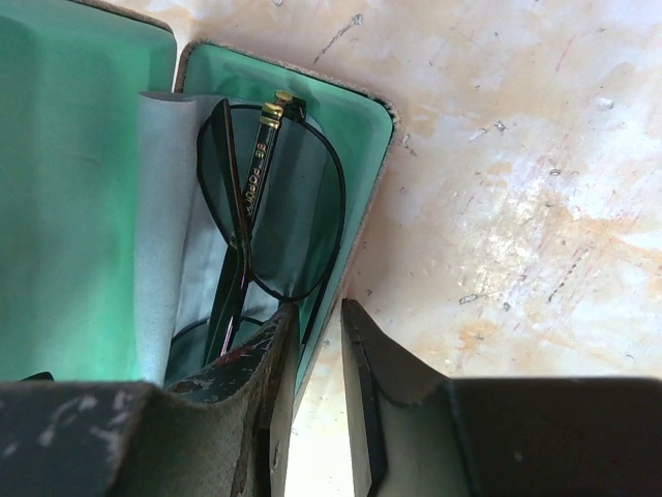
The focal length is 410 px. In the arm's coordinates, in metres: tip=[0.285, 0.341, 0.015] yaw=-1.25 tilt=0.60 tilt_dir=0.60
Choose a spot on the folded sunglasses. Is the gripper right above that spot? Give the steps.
Folded sunglasses: pixel (271, 207)
Where the gripper would land: (320, 306)
Offset right in the picture ≈ -0.016 m
Offset up in the picture ≈ 0.037 m
Picture right, in the arm's axes = (cos(yaw), sin(yaw)) = (cos(-1.25), sin(-1.25)) = (0.315, -0.949)
Picture up, in the arm's axes = (-sin(yaw), cos(yaw)) = (0.949, 0.315)
Move = offset right · picture right + offset up · picture up = -0.016 · (0.315, -0.949) + 0.037 · (0.949, 0.315) = (0.030, 0.027) m
New position = tip + move = (0.285, 0.341) + (0.030, 0.027) = (0.315, 0.368) m
Distance to move = √(0.030² + 0.027²) = 0.040 m
Lined up (within 0.02 m)? 0.040 ≥ 0.02, so no
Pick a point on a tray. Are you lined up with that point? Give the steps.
Tray: pixel (364, 123)
Where the gripper would land: (320, 306)
Offset right in the picture ≈ 0.015 m
Offset up in the picture ≈ 0.064 m
Picture right, in the arm's axes = (cos(yaw), sin(yaw)) = (cos(-1.25), sin(-1.25)) = (0.315, -0.949)
Picture up, in the arm's axes = (-sin(yaw), cos(yaw)) = (0.949, 0.315)
Move = offset right · picture right + offset up · picture up = 0.015 · (0.315, -0.949) + 0.064 · (0.949, 0.315) = (0.065, 0.006) m
New position = tip + move = (0.285, 0.341) + (0.065, 0.006) = (0.350, 0.347) m
Distance to move = √(0.065² + 0.006²) = 0.065 m
Lined up (within 0.02 m)? 0.065 ≥ 0.02, so no
